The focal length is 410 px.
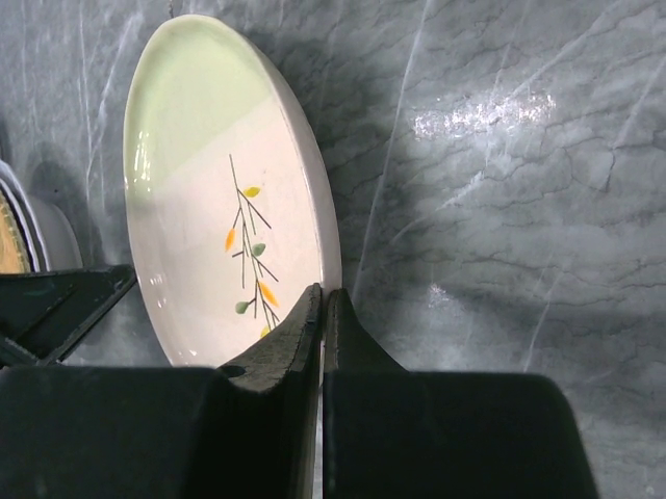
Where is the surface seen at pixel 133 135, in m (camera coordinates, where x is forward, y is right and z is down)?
(0.257, -0.131, -0.071)

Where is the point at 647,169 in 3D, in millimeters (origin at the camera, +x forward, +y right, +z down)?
(115, 87, -22)

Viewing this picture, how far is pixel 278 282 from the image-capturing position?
19.1 cm

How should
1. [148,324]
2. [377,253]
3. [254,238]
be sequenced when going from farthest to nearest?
[148,324] → [254,238] → [377,253]

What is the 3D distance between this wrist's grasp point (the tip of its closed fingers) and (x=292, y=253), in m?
0.04

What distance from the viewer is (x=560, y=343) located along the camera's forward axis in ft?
0.45

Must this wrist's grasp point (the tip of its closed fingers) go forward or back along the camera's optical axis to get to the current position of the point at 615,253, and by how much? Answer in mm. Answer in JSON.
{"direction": "back", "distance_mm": 26}

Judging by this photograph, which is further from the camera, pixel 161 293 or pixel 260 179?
pixel 161 293

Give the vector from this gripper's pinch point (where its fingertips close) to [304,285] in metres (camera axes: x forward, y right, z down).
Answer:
(0.026, -0.010, -0.002)

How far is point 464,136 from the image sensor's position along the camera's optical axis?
14.5cm

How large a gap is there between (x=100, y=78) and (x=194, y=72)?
0.15 meters

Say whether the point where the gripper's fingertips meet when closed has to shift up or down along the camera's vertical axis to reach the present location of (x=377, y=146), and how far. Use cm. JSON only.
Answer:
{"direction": "up", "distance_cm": 6.0}

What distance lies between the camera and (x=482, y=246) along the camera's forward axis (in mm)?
148

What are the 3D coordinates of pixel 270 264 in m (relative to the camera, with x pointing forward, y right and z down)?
(0.194, -0.034, 0.008)

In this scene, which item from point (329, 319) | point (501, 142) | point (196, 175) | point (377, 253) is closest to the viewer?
point (329, 319)

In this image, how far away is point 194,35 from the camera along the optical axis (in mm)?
194

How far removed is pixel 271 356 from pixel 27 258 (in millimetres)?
358

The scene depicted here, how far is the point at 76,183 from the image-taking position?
1.206 feet

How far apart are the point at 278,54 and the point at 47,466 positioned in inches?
7.66

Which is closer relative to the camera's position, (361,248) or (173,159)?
(361,248)

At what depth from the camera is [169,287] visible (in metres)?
0.27

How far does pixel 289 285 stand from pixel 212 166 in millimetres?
82

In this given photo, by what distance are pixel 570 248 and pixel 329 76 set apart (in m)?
0.12

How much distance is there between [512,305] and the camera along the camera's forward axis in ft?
0.48

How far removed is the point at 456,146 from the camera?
0.484 feet

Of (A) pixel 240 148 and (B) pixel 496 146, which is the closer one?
(B) pixel 496 146

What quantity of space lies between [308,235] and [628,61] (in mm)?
119
